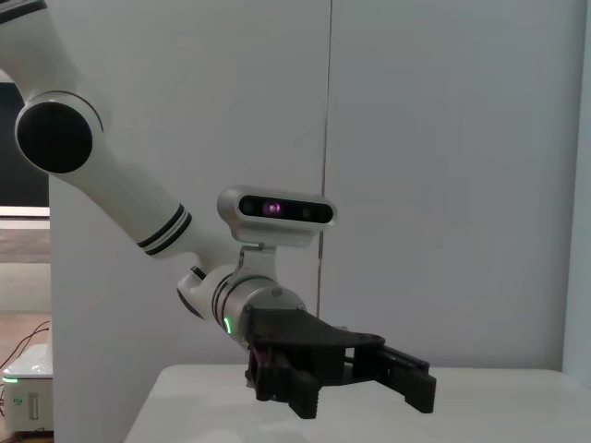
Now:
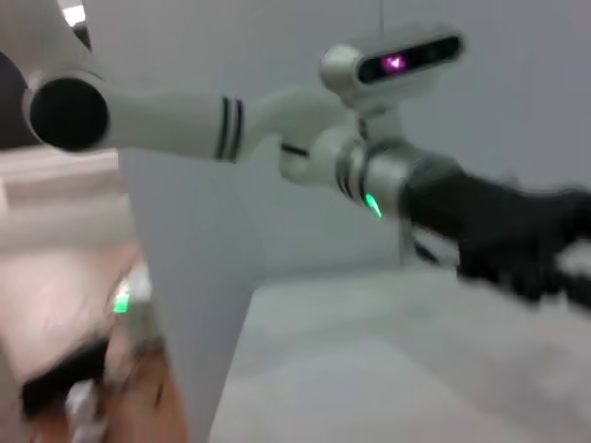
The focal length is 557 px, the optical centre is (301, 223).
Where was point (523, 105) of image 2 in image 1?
[433, 238]
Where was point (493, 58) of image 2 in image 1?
[411, 193]
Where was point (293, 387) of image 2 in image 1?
out of view
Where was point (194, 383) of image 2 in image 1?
out of view
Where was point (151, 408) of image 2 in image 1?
out of view
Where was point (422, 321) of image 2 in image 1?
[322, 428]
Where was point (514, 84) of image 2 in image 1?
[428, 218]
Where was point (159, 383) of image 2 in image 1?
out of view
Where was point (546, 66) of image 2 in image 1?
[455, 207]
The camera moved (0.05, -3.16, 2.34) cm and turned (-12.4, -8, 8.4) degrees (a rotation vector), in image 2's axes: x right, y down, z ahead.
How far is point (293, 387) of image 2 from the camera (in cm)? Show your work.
In image 1: out of view, so can't triangulate
Depth: about 53.1 cm
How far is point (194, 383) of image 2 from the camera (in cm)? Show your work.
In image 1: out of view, so can't triangulate
Depth: about 91.0 cm
